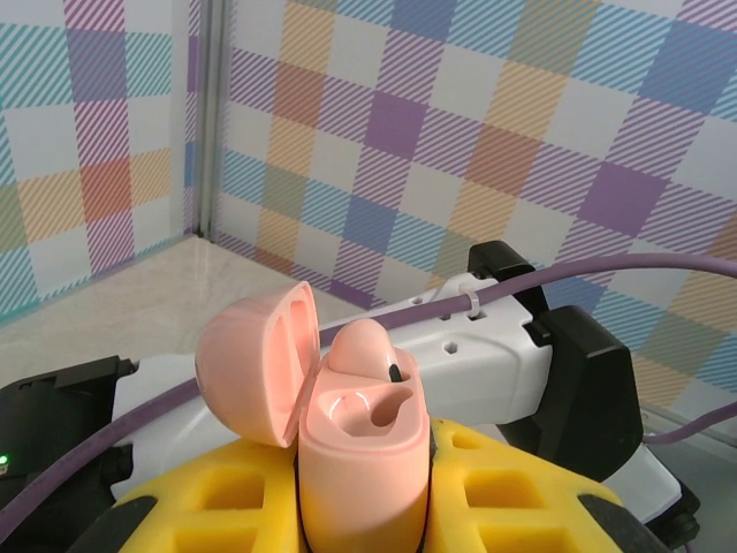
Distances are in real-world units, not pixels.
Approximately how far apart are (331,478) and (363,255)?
2.546ft

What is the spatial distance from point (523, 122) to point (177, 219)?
63.8 centimetres

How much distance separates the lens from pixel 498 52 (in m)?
0.624

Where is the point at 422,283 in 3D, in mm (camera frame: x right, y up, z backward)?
(107, -11, -812)

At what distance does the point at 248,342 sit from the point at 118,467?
124 millimetres

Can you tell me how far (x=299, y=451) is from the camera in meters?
0.066

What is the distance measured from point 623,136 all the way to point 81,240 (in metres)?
0.792

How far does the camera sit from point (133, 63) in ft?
2.128

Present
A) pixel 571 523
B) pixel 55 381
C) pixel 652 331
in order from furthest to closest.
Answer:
pixel 652 331 > pixel 55 381 > pixel 571 523

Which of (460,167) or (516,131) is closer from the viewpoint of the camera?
(516,131)

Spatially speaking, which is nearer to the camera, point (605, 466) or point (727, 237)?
point (605, 466)

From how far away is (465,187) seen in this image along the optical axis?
0.715m

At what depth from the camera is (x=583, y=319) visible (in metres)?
0.191

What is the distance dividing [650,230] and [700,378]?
0.256 metres

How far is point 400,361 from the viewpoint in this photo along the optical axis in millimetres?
90

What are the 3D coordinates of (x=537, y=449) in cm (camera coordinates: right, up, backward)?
(8.8, -8.6, -22.5)

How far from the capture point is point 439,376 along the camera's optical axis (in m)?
0.187

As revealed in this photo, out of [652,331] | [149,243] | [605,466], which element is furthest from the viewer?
[149,243]

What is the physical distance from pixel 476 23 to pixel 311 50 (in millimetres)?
259

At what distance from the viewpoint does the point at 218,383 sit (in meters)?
0.067

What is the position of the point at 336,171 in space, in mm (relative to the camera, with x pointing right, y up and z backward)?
(-44, 186, -788)

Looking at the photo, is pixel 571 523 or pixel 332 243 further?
pixel 332 243

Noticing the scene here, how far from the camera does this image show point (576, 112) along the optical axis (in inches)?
24.30
